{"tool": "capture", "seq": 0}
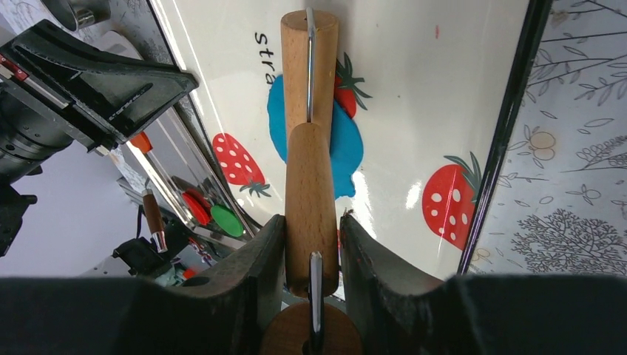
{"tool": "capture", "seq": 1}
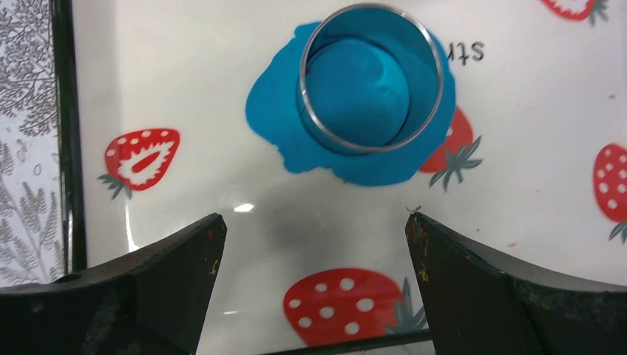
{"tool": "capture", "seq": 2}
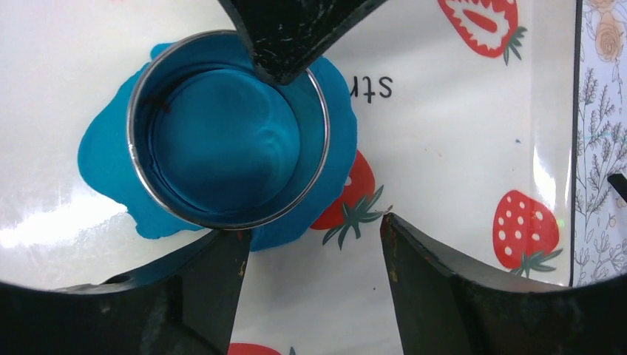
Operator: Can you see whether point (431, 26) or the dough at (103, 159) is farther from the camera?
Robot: point (431, 26)
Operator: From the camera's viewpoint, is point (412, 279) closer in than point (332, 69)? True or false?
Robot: true
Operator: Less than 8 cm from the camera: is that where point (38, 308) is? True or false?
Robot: true
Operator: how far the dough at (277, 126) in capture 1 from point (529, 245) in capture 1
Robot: 17.0 cm
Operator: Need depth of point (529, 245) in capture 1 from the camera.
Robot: 19.7 cm
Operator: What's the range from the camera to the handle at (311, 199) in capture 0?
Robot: 14.0 cm
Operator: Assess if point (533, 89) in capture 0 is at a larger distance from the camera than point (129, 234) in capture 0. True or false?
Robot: false
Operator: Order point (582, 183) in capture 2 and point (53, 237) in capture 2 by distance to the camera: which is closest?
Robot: point (53, 237) in capture 2
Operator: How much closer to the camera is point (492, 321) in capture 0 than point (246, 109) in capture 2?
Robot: 11.5 cm
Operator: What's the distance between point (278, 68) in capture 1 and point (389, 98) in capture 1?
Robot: 6.5 cm
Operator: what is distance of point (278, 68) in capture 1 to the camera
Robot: 17.7 cm
